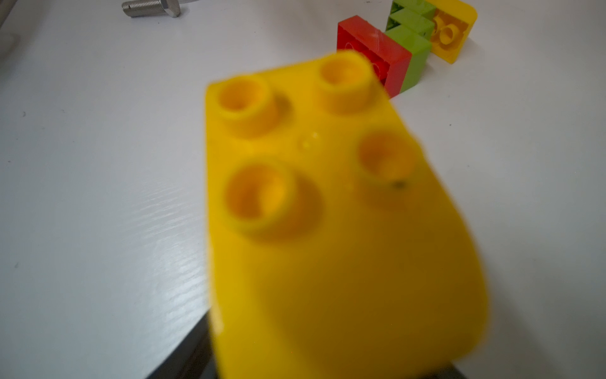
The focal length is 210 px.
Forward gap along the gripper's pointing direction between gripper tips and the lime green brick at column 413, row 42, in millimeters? 126 mm
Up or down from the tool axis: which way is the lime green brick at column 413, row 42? up
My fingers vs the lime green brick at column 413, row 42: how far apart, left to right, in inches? right by 3.1 in
